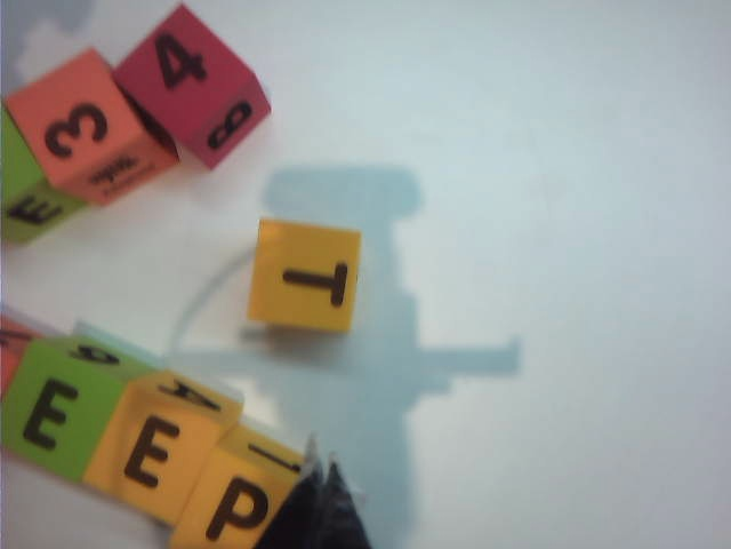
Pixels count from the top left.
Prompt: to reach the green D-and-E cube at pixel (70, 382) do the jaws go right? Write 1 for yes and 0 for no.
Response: 0

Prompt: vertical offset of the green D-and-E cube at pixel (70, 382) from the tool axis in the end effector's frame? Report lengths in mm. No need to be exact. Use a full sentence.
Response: The up/down offset of the green D-and-E cube at pixel (70, 382) from the tool axis, in the gripper frame, is 92 mm down.

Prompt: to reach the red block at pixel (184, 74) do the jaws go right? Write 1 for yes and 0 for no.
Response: 0

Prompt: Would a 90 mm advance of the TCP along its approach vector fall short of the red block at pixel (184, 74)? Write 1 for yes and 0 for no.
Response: 1

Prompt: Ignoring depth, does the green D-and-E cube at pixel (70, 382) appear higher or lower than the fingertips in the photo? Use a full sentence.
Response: In the photo, the green D-and-E cube at pixel (70, 382) appears higher than the fingertips.

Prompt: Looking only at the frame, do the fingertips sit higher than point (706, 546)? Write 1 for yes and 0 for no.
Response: 1.

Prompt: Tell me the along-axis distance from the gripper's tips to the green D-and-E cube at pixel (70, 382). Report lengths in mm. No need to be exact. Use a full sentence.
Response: Counting only the direction the gripper points, the green D-and-E cube at pixel (70, 382) is ahead of the jaw tips by 119 mm.

